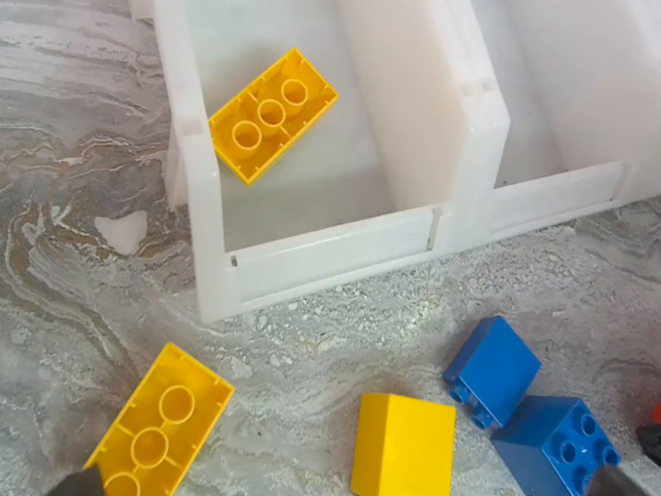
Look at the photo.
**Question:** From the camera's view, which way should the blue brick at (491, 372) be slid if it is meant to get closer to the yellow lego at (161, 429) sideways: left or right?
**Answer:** Left.

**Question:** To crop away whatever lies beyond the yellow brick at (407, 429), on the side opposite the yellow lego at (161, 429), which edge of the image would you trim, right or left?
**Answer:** Right.

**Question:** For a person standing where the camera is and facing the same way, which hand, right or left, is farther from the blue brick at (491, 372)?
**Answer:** Left.

